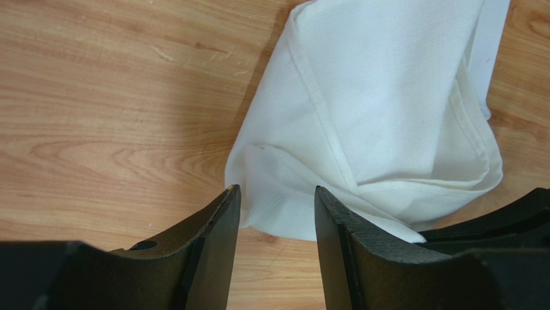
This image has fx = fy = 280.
What is the range offset of the spot at [314, 278] behind the spot at [452, 32]?
[1] 10 mm
[2] 18 mm
[3] 60 mm
[4] 33 mm
Answer: [3]
What is the range offset of the spot at [386, 144] behind the spot at [286, 113]?
[1] 68 mm
[2] 36 mm
Answer: [2]
What is the range offset of the napkin located at [381, 116] behind the spot at [138, 225]?
[1] 31 mm
[2] 19 mm
Answer: [1]
How far off is the spot at [483, 102] from whoever took this picture?
[1] 138 mm
[2] 421 mm
[3] 241 mm
Answer: [3]
